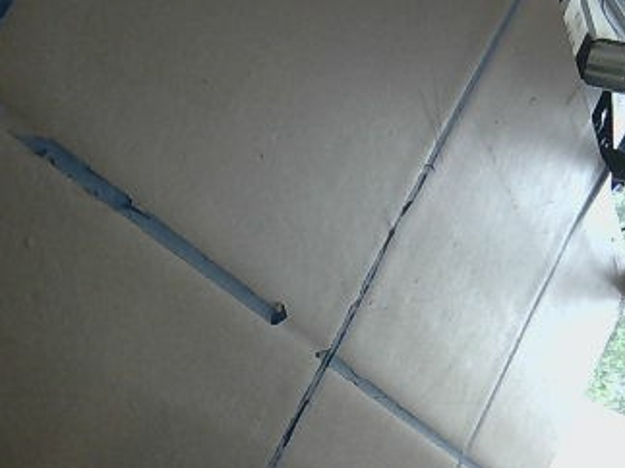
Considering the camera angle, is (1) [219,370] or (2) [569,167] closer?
(1) [219,370]

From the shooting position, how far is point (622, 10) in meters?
1.213

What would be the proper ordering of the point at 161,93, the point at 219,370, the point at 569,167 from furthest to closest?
the point at 569,167 > the point at 219,370 > the point at 161,93

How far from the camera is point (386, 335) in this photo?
2.479ft

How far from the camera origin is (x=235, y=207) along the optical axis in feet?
1.757

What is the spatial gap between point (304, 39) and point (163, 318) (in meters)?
0.185

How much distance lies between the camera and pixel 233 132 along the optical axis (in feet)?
1.688

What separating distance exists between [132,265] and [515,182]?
513 millimetres

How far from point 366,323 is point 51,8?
1.326ft

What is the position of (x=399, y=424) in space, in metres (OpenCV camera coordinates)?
(0.082, 0.179, 0.841)

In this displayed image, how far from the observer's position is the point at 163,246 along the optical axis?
49.5 cm

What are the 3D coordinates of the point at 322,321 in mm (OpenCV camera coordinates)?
(7, 65, 664)

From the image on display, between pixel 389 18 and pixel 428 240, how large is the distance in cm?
22.4

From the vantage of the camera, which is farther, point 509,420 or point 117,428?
point 509,420

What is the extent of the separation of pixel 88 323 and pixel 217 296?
0.102 m

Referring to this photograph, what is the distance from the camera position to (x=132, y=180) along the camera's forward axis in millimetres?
461

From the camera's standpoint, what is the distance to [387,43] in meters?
0.618

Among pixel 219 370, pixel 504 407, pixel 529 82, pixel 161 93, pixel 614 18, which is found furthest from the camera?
pixel 614 18

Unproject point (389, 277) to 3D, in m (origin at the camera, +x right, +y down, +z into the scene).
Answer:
(0.063, 0.035, 0.730)

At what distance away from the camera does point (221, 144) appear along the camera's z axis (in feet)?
1.667

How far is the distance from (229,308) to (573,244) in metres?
0.666

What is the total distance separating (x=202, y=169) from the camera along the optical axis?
0.503m

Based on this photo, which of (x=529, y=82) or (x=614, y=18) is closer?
(x=529, y=82)
